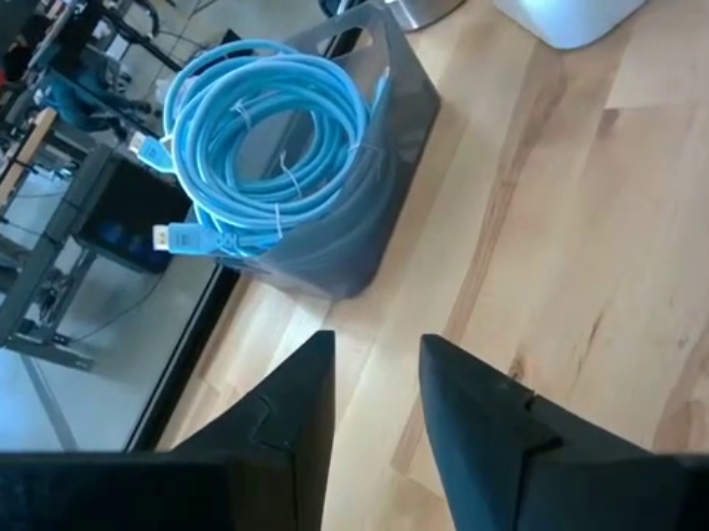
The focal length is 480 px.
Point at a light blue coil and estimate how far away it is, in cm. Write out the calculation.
Position in the image: (256, 87)
Edge pixels: (181, 185), (352, 80)
Size in pixels = √((352 − 181)² + (185 − 80)²) = 201 px
Real size ≈ 13.6 cm
Depth = focal length × real size / size in pixels = 480 × 13.6 / 201 = 32.5 cm
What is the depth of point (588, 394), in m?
0.205
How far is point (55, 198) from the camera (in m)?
2.779
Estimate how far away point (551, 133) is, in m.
0.277
